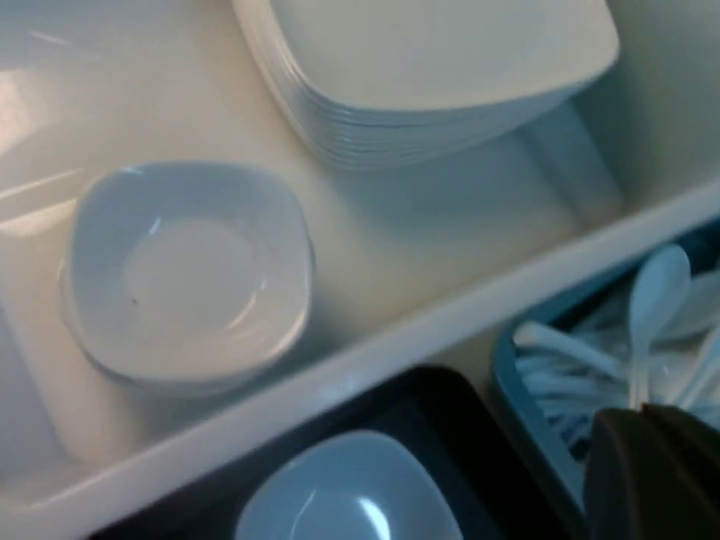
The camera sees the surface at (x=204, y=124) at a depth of 477 millimeters.
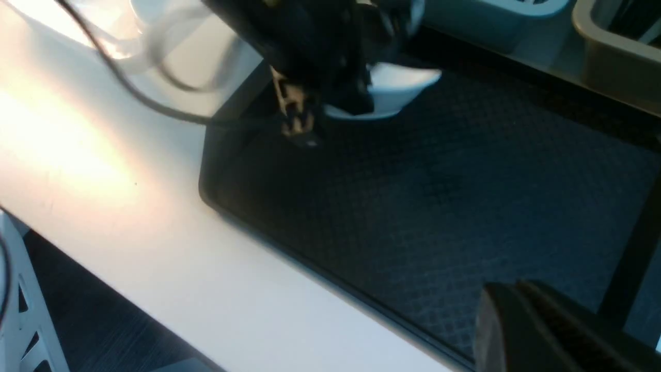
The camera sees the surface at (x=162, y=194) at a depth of 502 millimeters.
